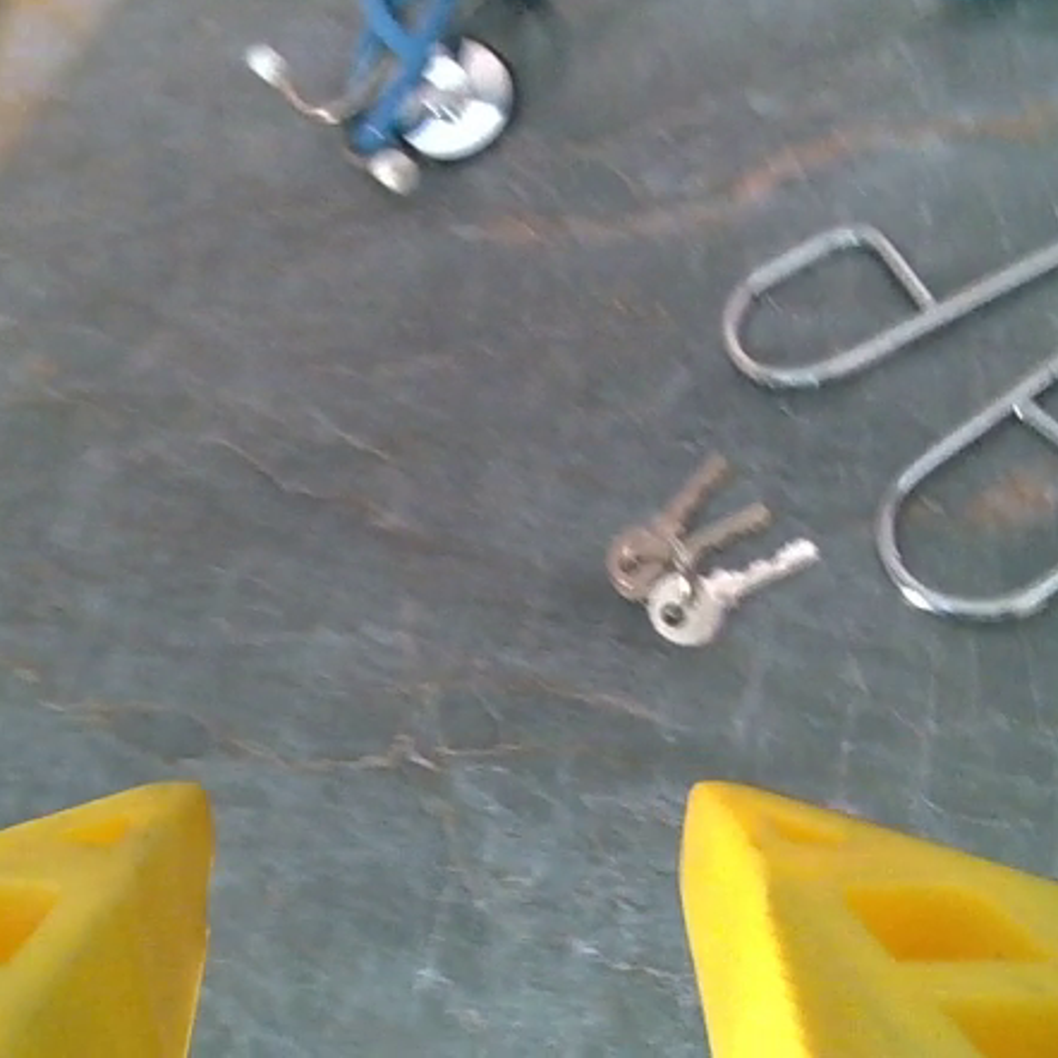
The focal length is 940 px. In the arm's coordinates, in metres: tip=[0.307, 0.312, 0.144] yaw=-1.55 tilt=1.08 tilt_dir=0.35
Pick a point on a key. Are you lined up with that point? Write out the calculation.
Key: at (688, 609)
Going straight down, the gripper lands at: (767, 922)
Offset right in the image ~ -0.007 m
Offset up in the image ~ 0.067 m
Image right, in the arm's axes = (cos(yaw), sin(yaw)) = (cos(-1.55), sin(-1.55)) = (0.021, -1.000)
Image up, in the arm's axes = (-sin(yaw), cos(yaw)) = (1.000, 0.021)
Move = offset right * image right + offset up * image up = -0.007 * (0.021, -1.000) + 0.067 * (1.000, 0.021) = (0.067, 0.008) m
Goal = tip + move = (0.307, 0.312) + (0.067, 0.008) = (0.374, 0.320) m
Distance to move = sqrt(0.067**2 + 0.008**2) = 0.067 m
Lined up (within 0.02 m)? 0.067 >= 0.02, so no
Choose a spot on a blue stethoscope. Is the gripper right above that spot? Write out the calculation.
Blue stethoscope: at (427, 94)
Going straight down, the gripper lands at: (767, 922)
Offset right in the image ~ -0.064 m
Offset up in the image ~ 0.258 m
Image right, in the arm's axes = (cos(yaw), sin(yaw)) = (cos(-1.55), sin(-1.55)) = (0.021, -1.000)
Image up, in the arm's axes = (-sin(yaw), cos(yaw)) = (1.000, 0.021)
Move = offset right * image right + offset up * image up = -0.064 * (0.021, -1.000) + 0.258 * (1.000, 0.021) = (0.257, 0.069) m
Goal = tip + move = (0.307, 0.312) + (0.257, 0.069) = (0.564, 0.381) m
Distance to move = sqrt(0.257**2 + 0.069**2) = 0.266 m
Lined up (within 0.02 m)? 0.266 >= 0.02, so no
